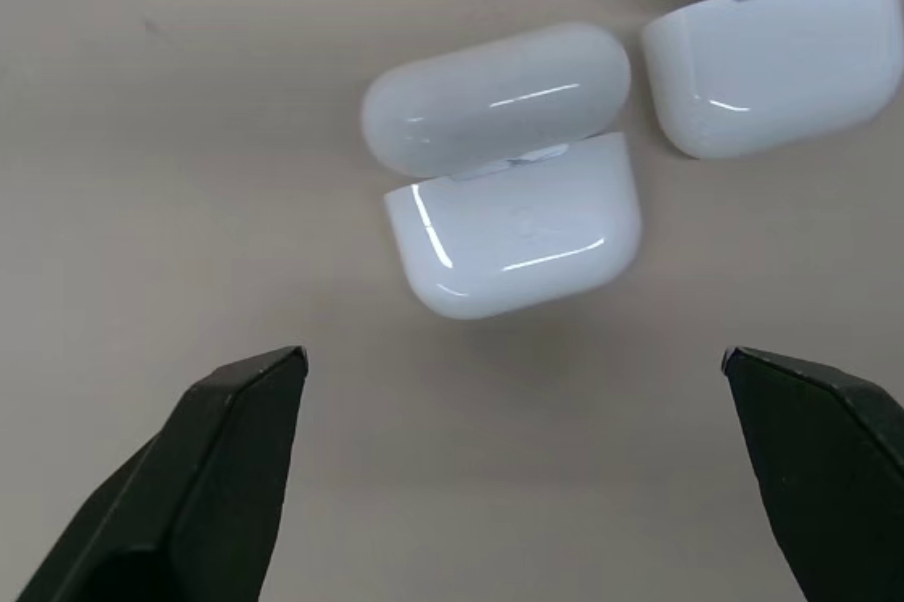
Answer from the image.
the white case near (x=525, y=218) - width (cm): 5
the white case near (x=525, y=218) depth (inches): 5
